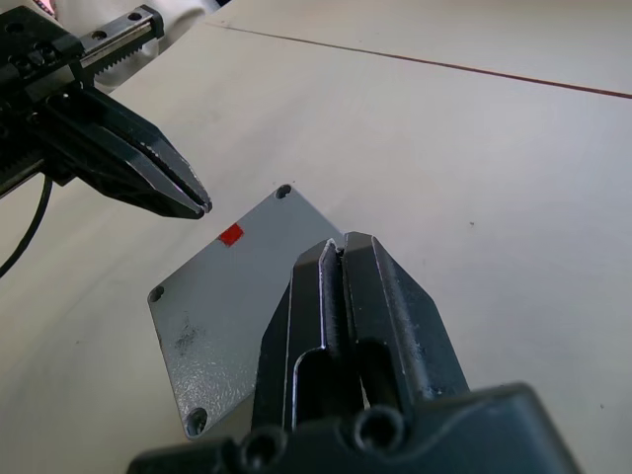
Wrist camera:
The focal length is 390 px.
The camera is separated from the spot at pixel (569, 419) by 12 centimetres.
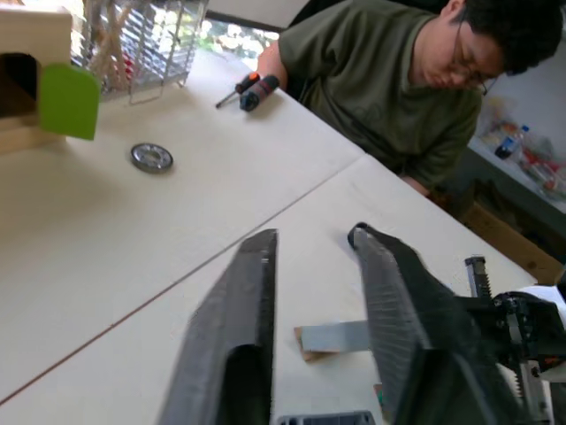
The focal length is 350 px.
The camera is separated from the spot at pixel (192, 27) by 44 centimetres.
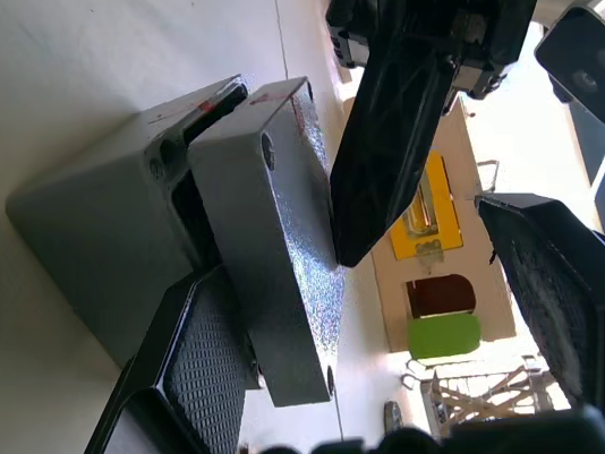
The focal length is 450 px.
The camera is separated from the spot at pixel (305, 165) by 11 centimetres.
